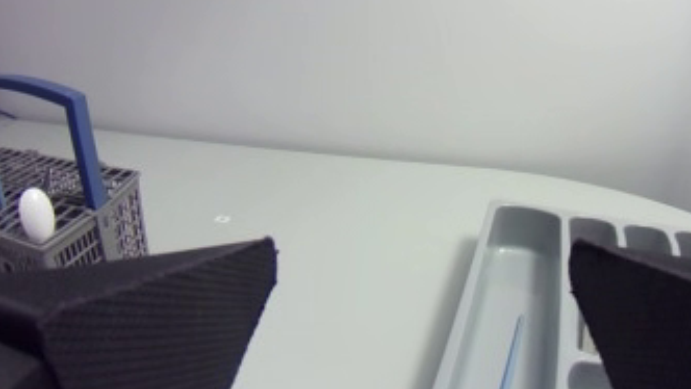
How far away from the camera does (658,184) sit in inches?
30.07

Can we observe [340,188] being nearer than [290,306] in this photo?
No

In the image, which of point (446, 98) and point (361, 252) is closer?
point (361, 252)

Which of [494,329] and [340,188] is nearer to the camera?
[494,329]

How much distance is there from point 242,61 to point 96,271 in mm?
778

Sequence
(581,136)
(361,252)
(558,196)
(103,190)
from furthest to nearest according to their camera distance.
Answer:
(581,136) > (558,196) > (361,252) > (103,190)

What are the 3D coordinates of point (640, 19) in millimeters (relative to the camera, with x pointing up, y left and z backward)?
(289, -492, -646)

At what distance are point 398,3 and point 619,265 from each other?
0.711m

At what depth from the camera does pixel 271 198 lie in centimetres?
65.2

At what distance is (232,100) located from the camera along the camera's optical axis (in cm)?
82.3

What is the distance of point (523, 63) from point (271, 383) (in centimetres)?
62.4

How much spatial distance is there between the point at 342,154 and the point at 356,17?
241 millimetres

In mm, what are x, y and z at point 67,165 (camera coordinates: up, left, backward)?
(19, 281, -418)

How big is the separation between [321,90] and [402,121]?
0.148 metres

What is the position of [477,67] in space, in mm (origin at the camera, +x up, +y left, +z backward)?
(207, -214, -732)

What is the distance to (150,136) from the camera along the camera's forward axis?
861mm

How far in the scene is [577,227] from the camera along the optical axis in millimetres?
488

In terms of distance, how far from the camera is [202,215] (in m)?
0.597

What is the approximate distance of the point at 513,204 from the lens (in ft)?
1.701

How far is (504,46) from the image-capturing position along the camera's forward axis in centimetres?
71.0

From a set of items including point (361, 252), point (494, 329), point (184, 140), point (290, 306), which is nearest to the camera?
point (494, 329)

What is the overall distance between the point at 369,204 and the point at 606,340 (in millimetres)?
570

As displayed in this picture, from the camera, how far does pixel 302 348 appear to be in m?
0.390
